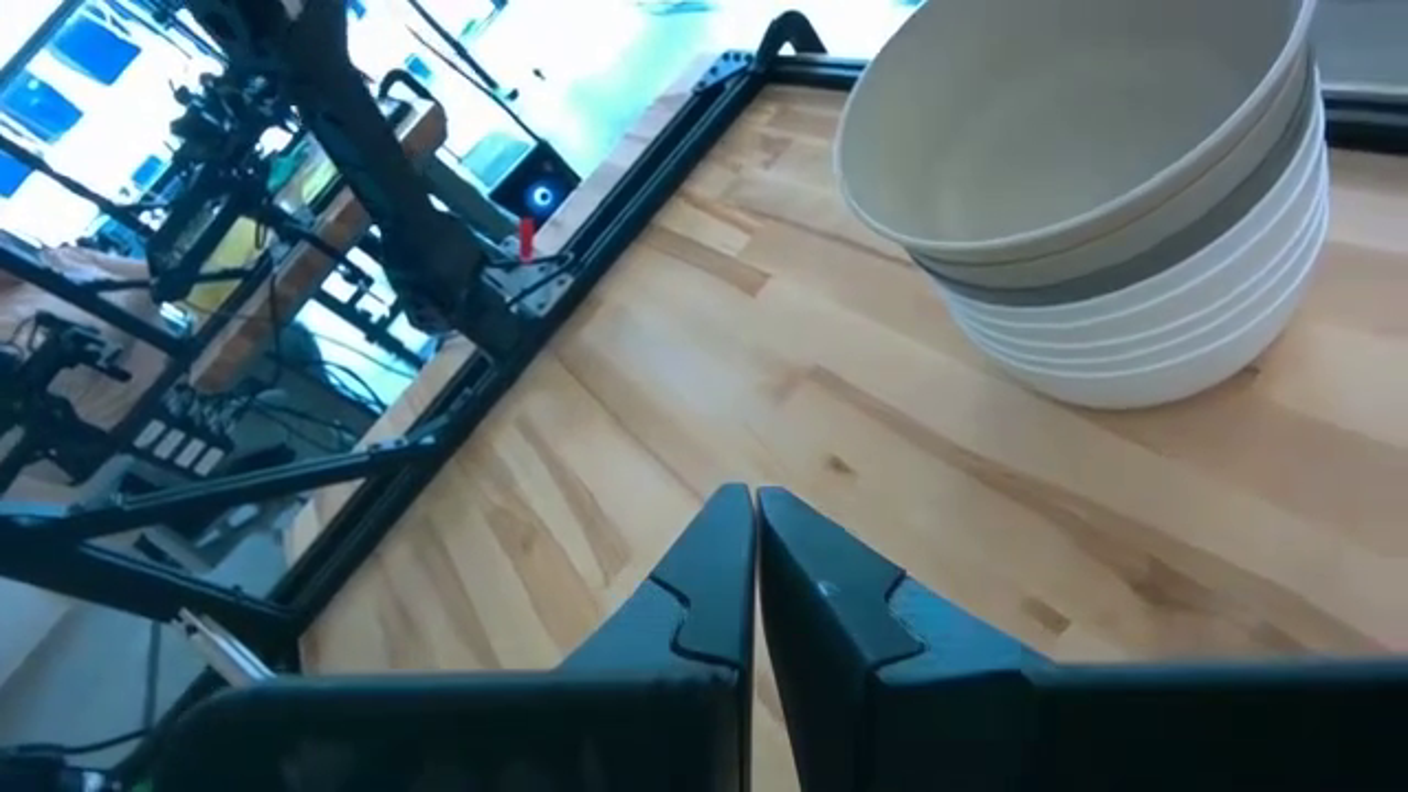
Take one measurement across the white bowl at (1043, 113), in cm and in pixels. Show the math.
True span ≈ 15.1 cm
Opposite edges: (839, 132), (1248, 132)
Apparent span = 1248 - 839 = 409 px
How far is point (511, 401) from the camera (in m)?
0.697
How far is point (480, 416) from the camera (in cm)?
71.1
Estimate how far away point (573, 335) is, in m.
0.695
